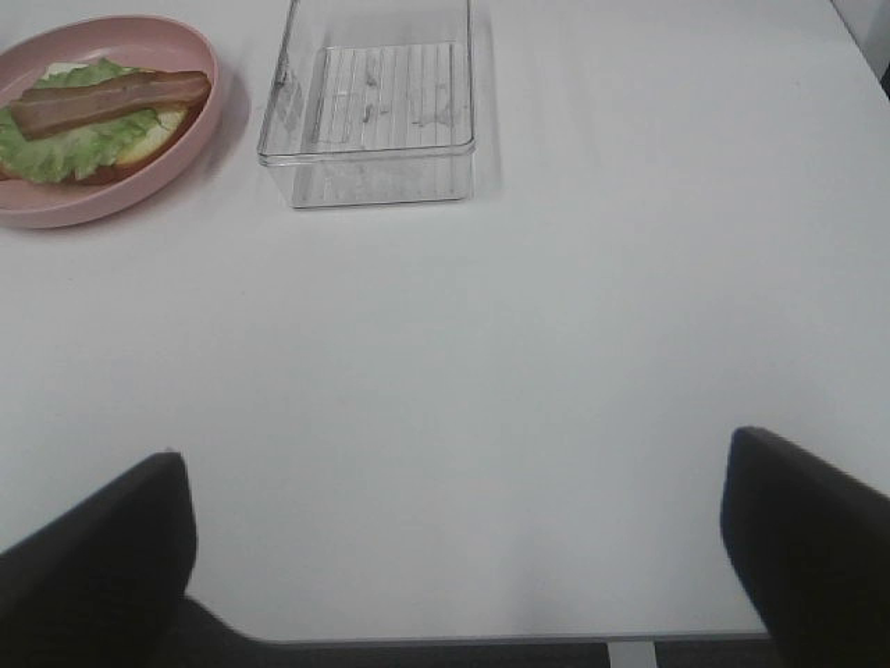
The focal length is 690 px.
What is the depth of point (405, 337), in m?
0.389
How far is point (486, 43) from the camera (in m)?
0.540
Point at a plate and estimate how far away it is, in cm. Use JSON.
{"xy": [156, 42], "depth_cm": 54.4}
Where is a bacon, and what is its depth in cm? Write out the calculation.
Location: (45, 112)
Edges: (14, 118), (206, 78)
Size in the image = sqrt((206 - 14)**2 + (118 - 78)**2) = 196 px
Real size ~ 13.1 cm
Distance from the camera = focal length * real size / size in the image = 690 * 13.1 / 196 = 46.1 cm
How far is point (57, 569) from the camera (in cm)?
8.3
